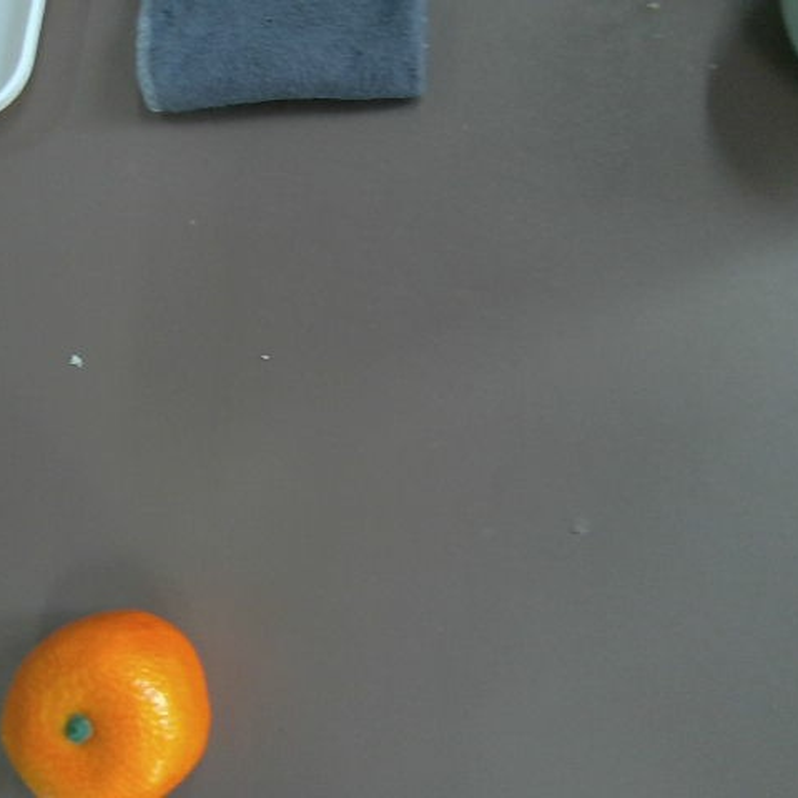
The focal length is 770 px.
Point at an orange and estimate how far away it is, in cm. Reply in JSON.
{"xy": [105, 719], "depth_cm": 25.9}
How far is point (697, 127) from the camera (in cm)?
30.9
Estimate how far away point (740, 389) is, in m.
0.297
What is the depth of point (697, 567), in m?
0.292
